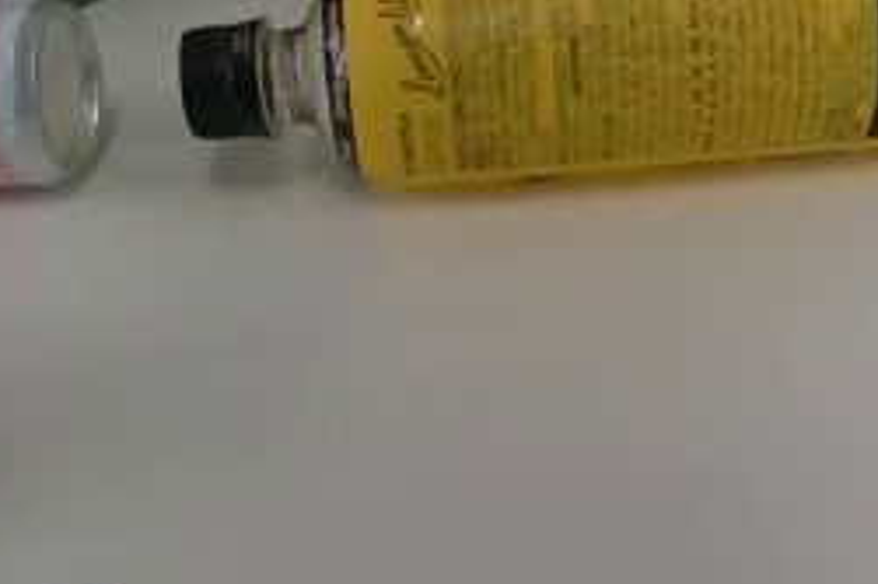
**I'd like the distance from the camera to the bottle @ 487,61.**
339 mm

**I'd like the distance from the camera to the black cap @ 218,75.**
350 mm

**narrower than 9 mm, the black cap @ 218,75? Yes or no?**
no

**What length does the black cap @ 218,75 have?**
30 mm

